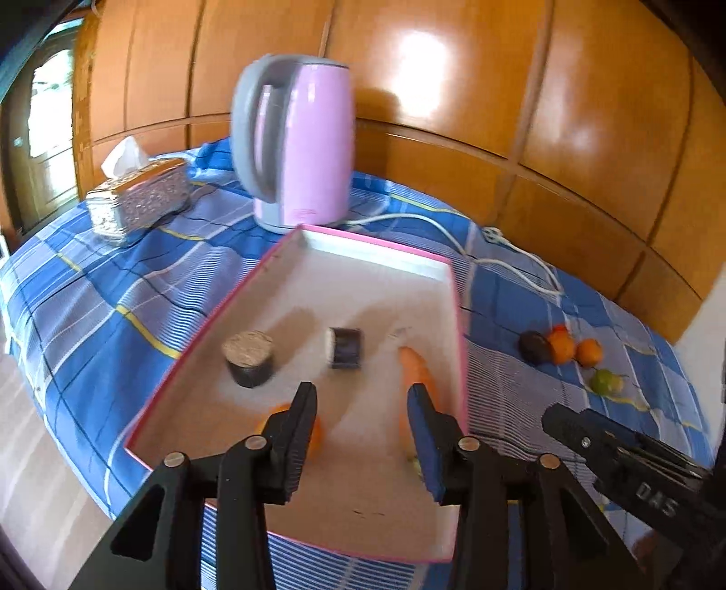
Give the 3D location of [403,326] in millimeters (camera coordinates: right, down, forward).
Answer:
(39, 10, 257)

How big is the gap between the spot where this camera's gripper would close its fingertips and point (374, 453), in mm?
63

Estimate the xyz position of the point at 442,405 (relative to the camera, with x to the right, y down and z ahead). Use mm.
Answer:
(60, 65, 191)

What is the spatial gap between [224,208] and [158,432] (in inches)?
15.16

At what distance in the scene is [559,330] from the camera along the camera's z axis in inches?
11.11

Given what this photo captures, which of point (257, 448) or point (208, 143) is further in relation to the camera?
point (208, 143)

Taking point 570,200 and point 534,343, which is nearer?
point 534,343

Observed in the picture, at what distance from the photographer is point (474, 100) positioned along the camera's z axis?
348 mm

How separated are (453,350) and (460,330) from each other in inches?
0.77

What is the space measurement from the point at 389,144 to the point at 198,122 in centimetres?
49.7

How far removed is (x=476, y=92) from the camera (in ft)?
1.103

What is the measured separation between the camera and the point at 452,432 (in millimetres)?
82

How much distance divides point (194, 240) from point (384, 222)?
0.939ft

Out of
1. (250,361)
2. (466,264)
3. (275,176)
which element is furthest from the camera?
(466,264)

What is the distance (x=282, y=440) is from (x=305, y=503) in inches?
3.19

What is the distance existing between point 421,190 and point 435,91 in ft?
0.653

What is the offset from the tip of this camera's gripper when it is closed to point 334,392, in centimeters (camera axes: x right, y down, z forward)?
(-1.8, 2.0, 6.3)

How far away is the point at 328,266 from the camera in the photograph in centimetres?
30.8

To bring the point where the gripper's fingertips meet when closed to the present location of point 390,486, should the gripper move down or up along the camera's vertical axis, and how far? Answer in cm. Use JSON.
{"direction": "down", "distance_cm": 6.9}

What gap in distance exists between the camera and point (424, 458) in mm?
81

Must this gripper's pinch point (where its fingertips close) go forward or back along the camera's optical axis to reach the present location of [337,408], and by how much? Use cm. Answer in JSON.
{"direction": "forward", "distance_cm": 5.3}

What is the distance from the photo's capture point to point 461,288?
330 mm

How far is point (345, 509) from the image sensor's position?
132 mm

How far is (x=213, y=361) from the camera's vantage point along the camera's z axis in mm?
185

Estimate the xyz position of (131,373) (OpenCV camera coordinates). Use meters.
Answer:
(-0.184, 0.046, 0.164)

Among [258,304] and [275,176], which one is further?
[275,176]

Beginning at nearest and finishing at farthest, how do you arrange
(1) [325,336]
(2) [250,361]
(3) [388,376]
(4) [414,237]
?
(2) [250,361] < (3) [388,376] < (1) [325,336] < (4) [414,237]
